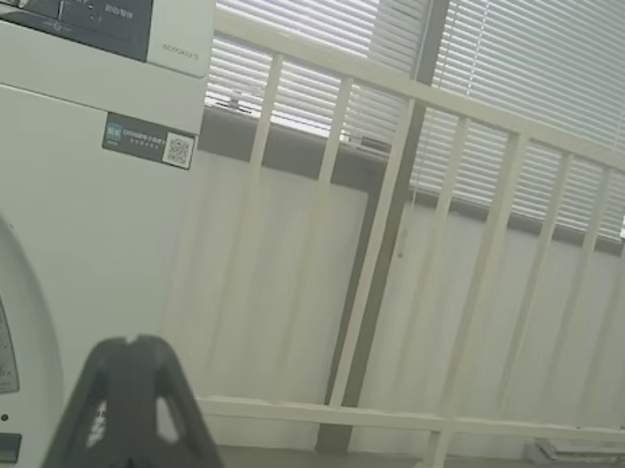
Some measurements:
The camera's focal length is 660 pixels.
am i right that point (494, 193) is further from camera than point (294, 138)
Yep

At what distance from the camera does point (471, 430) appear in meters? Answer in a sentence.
Seen from the camera, point (471, 430) lies at a depth of 2.04 metres.

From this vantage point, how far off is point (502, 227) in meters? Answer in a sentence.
The depth of point (502, 227) is 2.04 metres.

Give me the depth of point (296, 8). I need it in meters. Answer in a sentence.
Point (296, 8) lies at roughly 1.74 metres from the camera.

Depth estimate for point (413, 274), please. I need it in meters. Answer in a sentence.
The distance from the camera to point (413, 274) is 1.92 metres.

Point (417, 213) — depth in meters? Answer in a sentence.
The image puts point (417, 213) at a depth of 1.90 metres.

